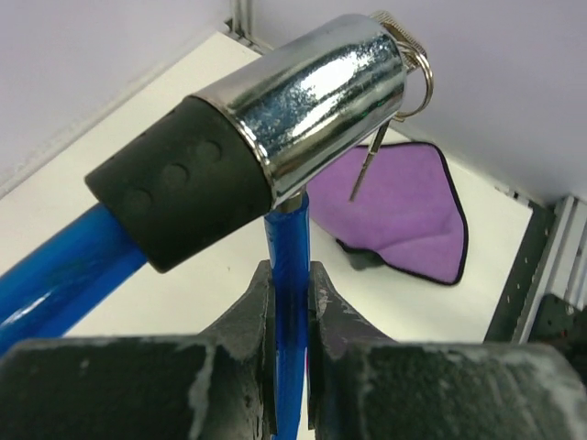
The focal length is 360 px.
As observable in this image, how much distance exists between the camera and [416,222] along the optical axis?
1.864ft

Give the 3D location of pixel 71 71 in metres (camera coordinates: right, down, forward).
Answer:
(-0.332, -0.217, 0.518)

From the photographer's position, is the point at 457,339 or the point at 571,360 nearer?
the point at 571,360

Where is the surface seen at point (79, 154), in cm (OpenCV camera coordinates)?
(-35.3, -10.4, 56.9)

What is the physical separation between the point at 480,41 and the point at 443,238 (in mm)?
303

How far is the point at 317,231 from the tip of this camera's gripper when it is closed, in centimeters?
40.8

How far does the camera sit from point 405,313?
51.7cm

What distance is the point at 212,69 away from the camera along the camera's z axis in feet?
2.230

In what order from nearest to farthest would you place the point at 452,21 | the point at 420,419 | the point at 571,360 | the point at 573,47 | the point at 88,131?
the point at 420,419, the point at 571,360, the point at 573,47, the point at 452,21, the point at 88,131

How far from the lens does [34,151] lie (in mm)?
536

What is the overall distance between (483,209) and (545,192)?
0.152m

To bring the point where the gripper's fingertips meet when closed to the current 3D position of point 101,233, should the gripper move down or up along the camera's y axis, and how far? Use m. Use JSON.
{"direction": "up", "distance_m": 0.017}

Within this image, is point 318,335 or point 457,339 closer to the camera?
point 318,335

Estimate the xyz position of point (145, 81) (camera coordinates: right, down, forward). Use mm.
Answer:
(-277, -249, 640)

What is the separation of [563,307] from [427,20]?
48.8cm

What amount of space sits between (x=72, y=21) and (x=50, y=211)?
0.267 metres

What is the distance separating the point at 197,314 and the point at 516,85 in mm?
587

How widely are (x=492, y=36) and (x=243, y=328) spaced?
605 millimetres

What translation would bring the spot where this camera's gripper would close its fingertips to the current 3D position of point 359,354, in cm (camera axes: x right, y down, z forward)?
(0.9, -0.5, -11.1)

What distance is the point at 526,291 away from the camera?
0.565m

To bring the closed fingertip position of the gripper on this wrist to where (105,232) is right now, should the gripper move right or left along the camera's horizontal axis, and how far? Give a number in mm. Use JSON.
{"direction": "left", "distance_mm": 30}

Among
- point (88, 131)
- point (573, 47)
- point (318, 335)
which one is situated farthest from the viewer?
point (88, 131)

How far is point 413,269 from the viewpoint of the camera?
531 millimetres

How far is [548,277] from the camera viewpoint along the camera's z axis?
56.8 centimetres

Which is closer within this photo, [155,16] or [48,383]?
[48,383]

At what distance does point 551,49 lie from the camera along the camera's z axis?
0.490 metres

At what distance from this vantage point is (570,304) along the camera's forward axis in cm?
53.9
